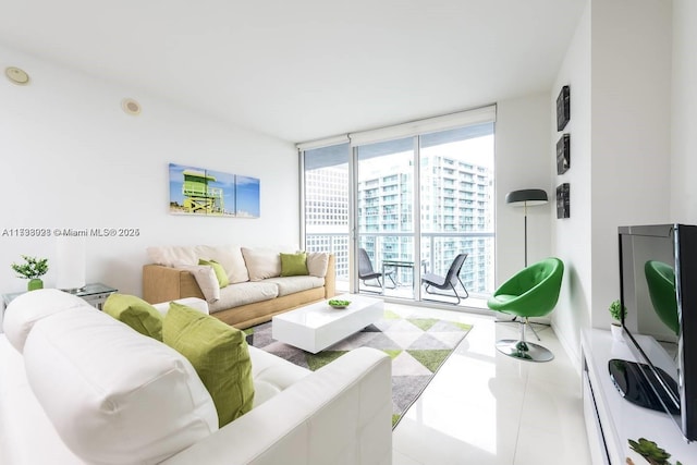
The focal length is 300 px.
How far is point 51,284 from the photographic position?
2.79m

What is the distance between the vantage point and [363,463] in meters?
1.02

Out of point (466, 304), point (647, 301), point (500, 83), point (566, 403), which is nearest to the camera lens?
point (647, 301)

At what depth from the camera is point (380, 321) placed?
352 cm

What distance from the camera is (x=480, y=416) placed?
5.91 ft

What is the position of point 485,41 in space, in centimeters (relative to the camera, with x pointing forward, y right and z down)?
(251, 113, -157)

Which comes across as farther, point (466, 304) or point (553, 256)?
point (466, 304)

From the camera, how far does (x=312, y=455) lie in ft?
2.60

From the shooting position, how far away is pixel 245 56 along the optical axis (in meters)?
2.68

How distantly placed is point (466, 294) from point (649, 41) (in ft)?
10.7

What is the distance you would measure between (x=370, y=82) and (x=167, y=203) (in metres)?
2.70

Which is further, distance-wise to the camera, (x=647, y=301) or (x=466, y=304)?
(x=466, y=304)

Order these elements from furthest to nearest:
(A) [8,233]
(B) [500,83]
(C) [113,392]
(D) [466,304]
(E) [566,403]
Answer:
1. (D) [466,304]
2. (B) [500,83]
3. (A) [8,233]
4. (E) [566,403]
5. (C) [113,392]

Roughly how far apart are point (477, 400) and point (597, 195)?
5.09ft

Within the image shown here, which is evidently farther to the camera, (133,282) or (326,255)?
(326,255)

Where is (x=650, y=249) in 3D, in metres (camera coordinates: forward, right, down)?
(1.25, 1.24, 0.07)

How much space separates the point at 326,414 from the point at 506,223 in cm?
350

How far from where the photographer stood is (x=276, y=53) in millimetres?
2648

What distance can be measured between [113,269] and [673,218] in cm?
458

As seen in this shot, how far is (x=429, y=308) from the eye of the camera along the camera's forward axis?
163 inches

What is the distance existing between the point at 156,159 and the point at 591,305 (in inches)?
169

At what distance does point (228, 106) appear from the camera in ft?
12.3

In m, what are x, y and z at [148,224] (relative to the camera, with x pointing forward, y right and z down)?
(3.44, -2.26, -0.09)
